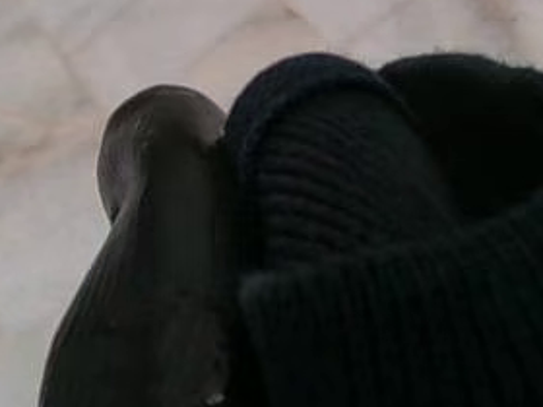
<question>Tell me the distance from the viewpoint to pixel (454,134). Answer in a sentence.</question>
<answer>Measured from the camera, pixel (454,134) is 7.5 centimetres away.</answer>
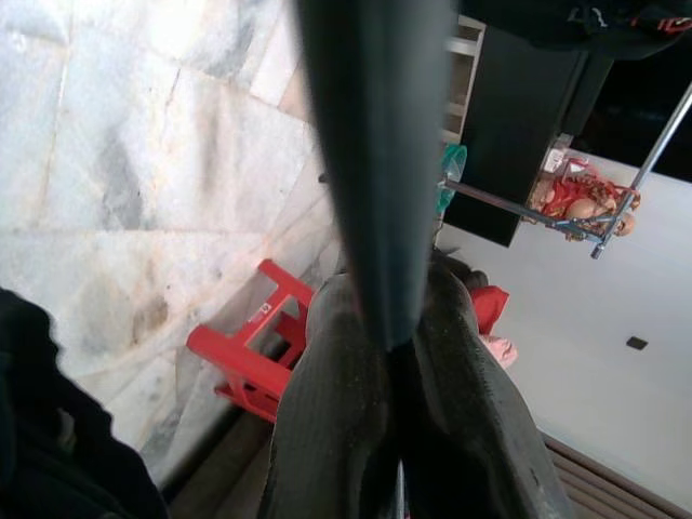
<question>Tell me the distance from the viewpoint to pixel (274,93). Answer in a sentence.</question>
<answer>Measured from the camera, pixel (274,93) is 104.8 centimetres away.</answer>
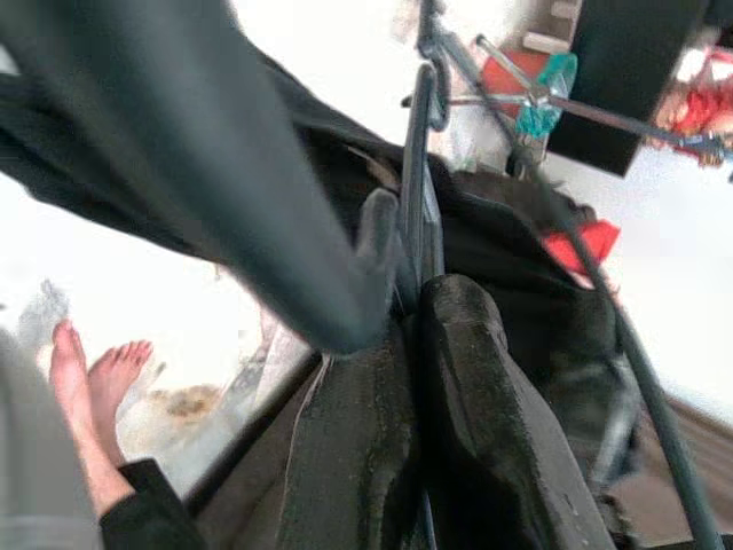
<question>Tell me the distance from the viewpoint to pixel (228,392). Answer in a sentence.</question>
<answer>Measured from the camera, pixel (228,392) is 114.7 centimetres away.</answer>
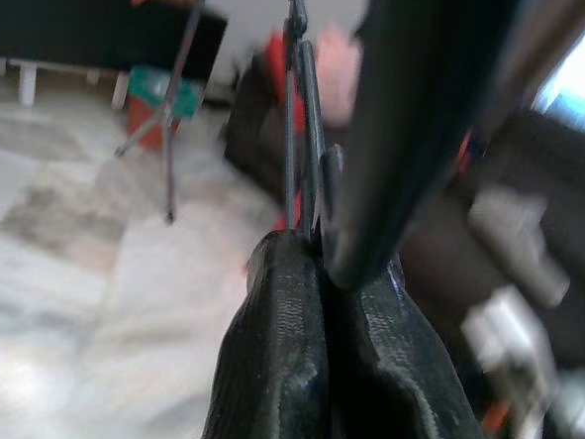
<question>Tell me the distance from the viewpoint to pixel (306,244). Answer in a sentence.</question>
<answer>Measured from the camera, pixel (306,244) is 7.6 centimetres away.</answer>
